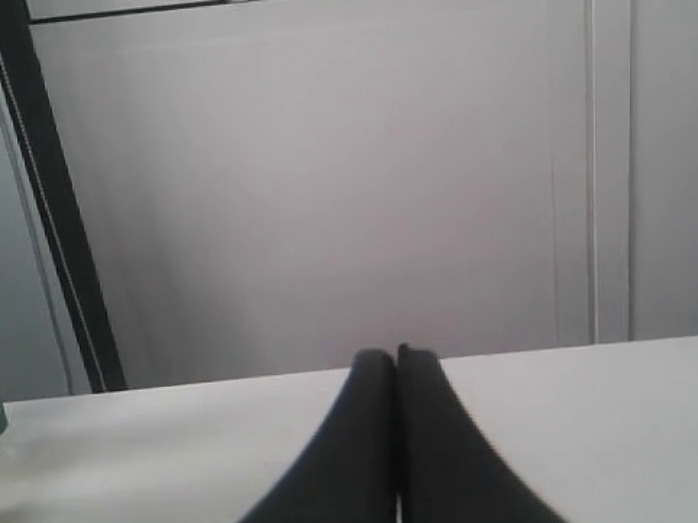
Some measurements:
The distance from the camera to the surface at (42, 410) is 795mm.
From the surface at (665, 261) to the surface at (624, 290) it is 73mm.
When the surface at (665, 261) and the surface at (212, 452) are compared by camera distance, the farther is the surface at (665, 261).
